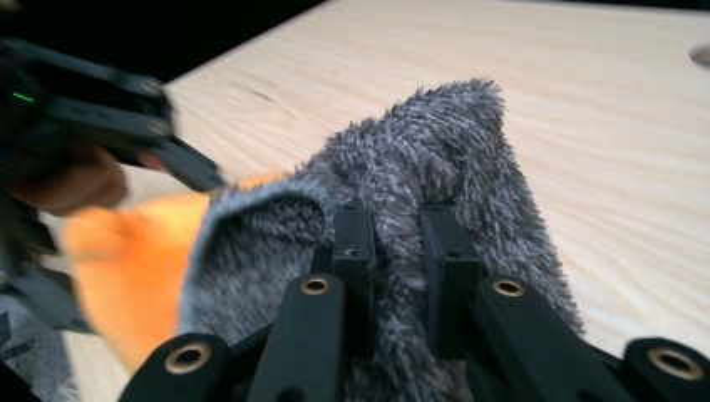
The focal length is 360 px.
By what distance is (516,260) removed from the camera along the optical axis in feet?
0.347

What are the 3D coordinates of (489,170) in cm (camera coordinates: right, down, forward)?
(4.1, -1.0, 10.9)

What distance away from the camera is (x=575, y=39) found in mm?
378

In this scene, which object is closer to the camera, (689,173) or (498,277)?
(498,277)

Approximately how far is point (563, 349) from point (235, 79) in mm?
512

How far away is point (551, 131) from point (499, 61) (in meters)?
0.130

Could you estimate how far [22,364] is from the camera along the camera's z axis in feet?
3.579

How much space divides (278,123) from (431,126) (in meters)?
0.307

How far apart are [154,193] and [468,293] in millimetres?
339

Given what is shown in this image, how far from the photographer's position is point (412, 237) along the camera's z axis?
0.296ft

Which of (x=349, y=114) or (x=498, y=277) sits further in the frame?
(x=349, y=114)

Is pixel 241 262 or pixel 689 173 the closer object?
pixel 241 262

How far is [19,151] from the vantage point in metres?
0.153

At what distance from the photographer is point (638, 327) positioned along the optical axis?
175 mm

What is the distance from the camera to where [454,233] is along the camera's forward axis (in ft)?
0.272

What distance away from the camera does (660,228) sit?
20.9 centimetres

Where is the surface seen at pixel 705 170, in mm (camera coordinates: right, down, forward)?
(224, -20, 230)

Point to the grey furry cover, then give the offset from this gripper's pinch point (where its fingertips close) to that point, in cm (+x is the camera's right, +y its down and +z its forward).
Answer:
(436, 168), offset (1.3, -1.7, -1.3)
